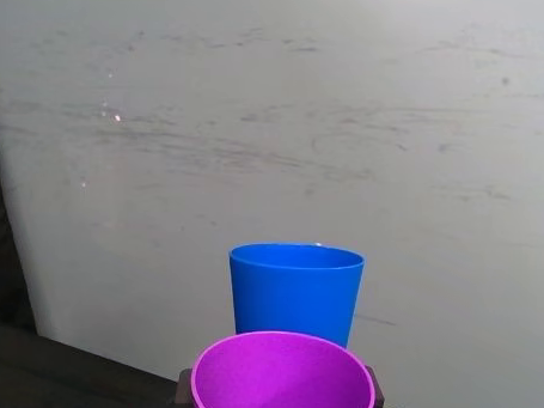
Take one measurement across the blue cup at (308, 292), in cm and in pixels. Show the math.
Real span ≈ 6.2 cm
Edge pixels: (231, 283), (357, 298)
Span in the image = sqrt((357 - 231)^2 + (298 - 283)^2) = 127 px
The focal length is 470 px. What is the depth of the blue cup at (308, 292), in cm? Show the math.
Distance = focal length * real span / span in the image = 470 * 6.2 / 127 = 22.9 cm
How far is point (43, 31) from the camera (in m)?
0.708
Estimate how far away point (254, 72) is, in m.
0.574
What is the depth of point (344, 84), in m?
0.529
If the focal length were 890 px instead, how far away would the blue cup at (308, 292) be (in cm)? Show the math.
Distance = focal length * real span / span in the image = 890 * 6.2 / 127 = 43.4 cm
